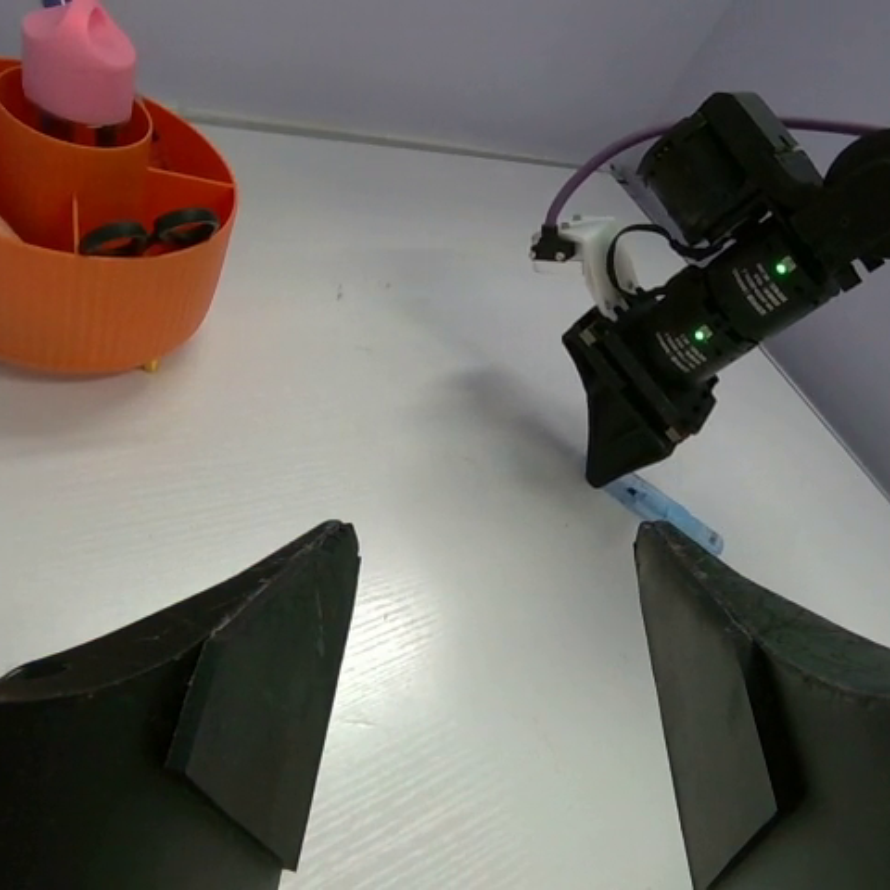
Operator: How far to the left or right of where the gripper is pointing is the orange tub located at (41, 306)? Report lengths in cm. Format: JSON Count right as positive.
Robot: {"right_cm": -20.7}
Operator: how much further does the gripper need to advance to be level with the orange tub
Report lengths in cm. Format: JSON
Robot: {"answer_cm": 17.1}
